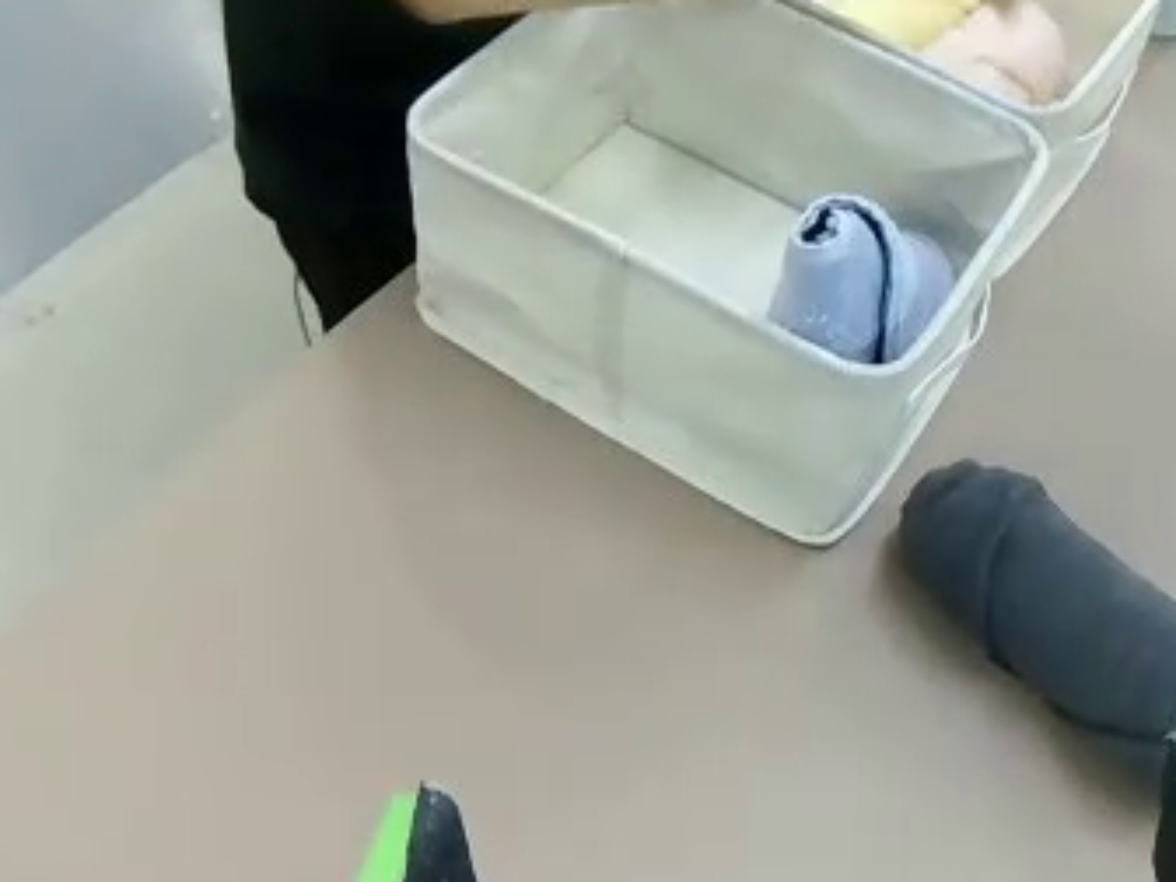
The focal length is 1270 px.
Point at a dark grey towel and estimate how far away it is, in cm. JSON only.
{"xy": [1125, 663], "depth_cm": 55.8}
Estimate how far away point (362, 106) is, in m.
0.826
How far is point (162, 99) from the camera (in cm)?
206.7
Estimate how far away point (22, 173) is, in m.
1.937
